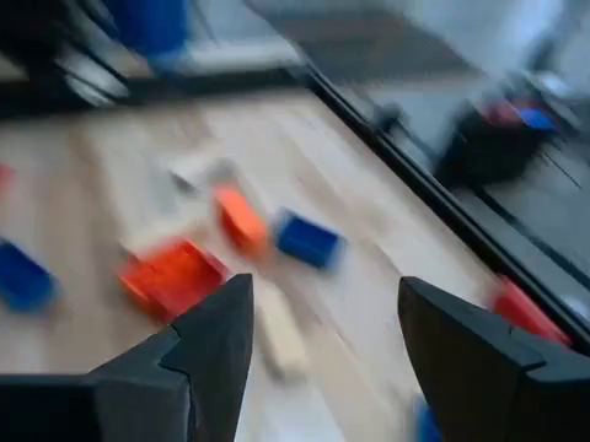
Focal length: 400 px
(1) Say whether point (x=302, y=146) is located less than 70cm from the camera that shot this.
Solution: yes
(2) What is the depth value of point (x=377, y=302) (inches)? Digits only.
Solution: 14.2
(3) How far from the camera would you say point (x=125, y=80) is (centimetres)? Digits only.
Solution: 52.8
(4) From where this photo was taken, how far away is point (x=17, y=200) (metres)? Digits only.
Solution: 0.379
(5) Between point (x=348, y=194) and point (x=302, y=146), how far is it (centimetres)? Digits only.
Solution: 10.0
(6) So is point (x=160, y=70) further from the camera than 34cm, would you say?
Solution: yes
